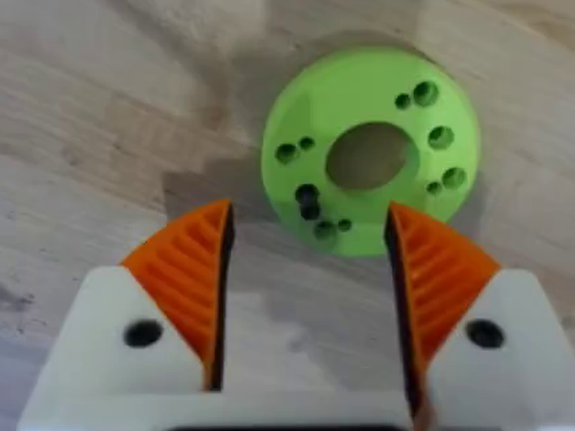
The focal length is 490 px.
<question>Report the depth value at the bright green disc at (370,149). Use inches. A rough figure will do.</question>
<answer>approximately 9 in</answer>
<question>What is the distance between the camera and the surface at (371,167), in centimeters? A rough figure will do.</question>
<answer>approximately 22 cm</answer>
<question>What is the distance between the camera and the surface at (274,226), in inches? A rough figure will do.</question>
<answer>approximately 9 in</answer>
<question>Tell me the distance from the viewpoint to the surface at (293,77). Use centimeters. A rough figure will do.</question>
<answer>approximately 20 cm</answer>
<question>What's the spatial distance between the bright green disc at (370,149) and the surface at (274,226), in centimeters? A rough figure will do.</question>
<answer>approximately 6 cm</answer>
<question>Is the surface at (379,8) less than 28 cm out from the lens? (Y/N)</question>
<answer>Y</answer>
